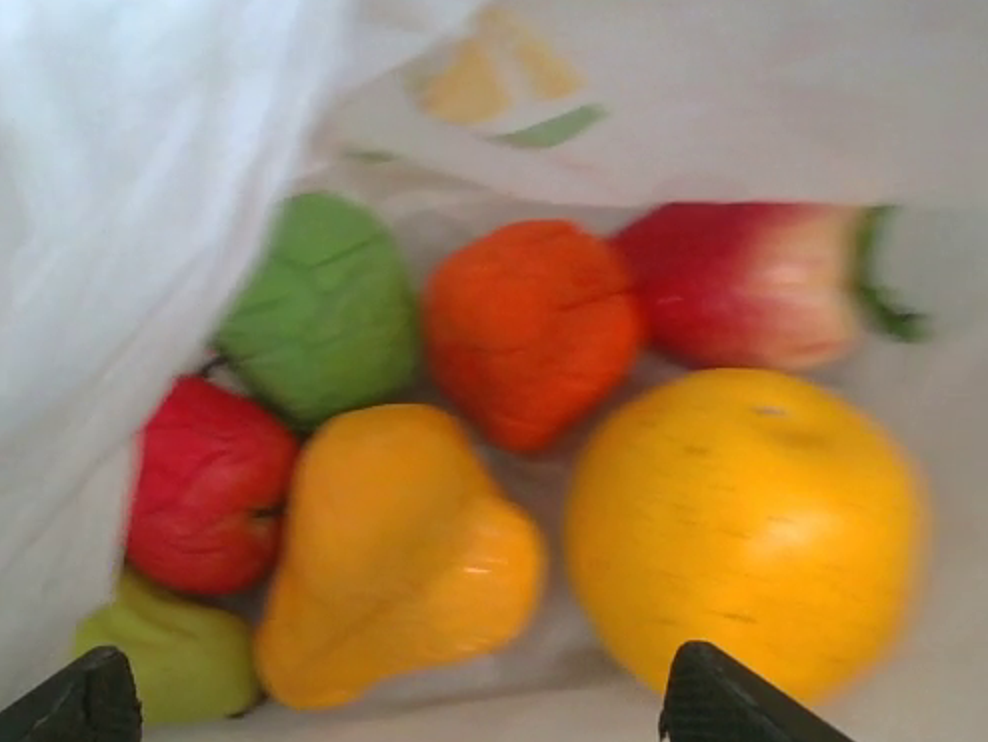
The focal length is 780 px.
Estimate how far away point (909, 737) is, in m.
0.198
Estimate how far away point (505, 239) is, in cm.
21.1
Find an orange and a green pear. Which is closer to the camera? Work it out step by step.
Orange: pixel (745, 517), depth ≈ 15.3 cm
Green pear: pixel (189, 649), depth ≈ 21.0 cm
Comparison: 15.3 < 21.0
Closer: orange
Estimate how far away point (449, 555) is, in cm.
17.6
